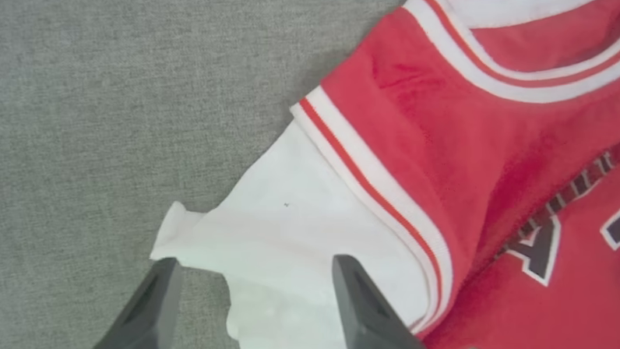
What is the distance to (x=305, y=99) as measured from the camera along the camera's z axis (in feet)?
0.520

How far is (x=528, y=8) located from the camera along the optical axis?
18.9 cm

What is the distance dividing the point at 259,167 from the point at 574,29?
16.1cm

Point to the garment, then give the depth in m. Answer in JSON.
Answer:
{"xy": [506, 168], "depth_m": 0.176}

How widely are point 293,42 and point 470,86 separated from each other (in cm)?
7.8

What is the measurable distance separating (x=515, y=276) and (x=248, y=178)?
0.115 metres

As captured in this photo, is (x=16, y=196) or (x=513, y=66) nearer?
(x=16, y=196)

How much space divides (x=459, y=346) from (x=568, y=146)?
0.098 meters

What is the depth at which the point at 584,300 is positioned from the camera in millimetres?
159

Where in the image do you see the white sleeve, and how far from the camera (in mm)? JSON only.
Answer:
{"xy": [288, 245], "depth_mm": 151}

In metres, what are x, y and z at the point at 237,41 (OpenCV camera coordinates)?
(-0.031, -0.056, 0.163)

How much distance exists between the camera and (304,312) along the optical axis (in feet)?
0.492

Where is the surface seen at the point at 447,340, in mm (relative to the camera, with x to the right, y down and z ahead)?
(58, 70, 163)

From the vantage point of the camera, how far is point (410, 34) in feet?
0.553

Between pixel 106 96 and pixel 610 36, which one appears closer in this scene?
pixel 106 96

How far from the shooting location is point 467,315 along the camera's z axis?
0.161 metres

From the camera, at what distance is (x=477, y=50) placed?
0.175 m

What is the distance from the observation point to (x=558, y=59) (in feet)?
0.632
